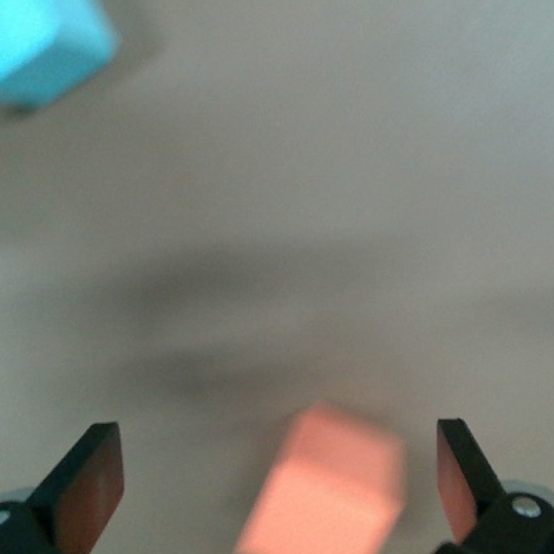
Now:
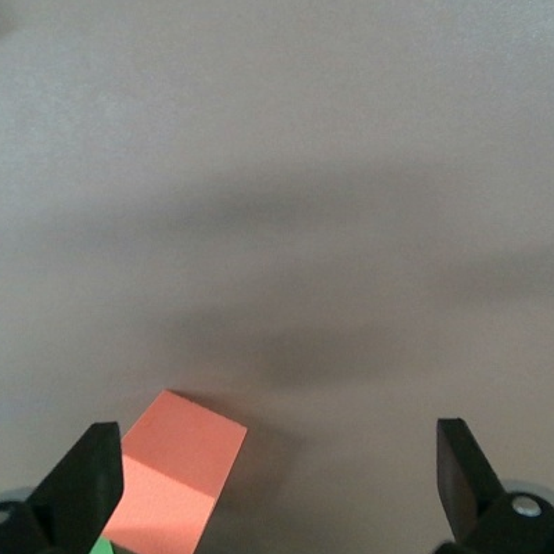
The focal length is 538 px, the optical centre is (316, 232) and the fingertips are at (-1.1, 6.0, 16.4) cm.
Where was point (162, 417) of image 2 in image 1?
[321, 424]
